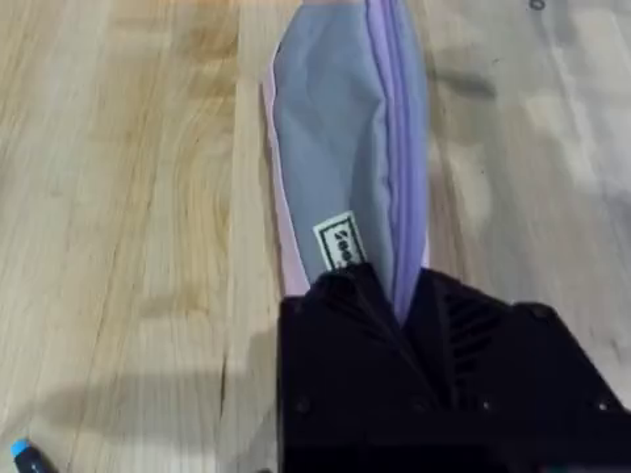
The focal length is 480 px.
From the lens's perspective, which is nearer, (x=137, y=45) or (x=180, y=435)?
(x=180, y=435)

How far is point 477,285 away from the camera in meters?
0.279

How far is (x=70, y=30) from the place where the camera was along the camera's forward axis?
1.046 feet

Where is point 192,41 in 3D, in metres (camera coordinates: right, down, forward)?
(-0.086, -0.136, 0.328)

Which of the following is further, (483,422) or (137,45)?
(137,45)

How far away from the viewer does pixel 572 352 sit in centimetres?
12.7

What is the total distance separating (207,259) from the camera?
263 mm

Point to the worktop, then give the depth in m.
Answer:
(117, 264), 0.255 m

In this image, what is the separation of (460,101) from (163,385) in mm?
260

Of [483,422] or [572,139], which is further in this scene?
[572,139]

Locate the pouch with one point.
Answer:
[346, 158]

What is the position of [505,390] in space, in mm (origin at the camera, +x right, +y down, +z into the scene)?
(42, 35, 112)

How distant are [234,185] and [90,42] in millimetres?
151

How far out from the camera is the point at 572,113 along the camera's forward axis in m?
0.341

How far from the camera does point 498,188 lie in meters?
0.308

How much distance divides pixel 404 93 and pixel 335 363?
0.103 m

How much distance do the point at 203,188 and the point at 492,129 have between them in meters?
0.192

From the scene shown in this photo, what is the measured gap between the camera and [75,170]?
27.5 cm

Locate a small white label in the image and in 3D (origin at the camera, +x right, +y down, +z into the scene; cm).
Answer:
(338, 243), at (0.8, 0.3, 18.1)

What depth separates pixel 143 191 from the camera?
0.276 metres
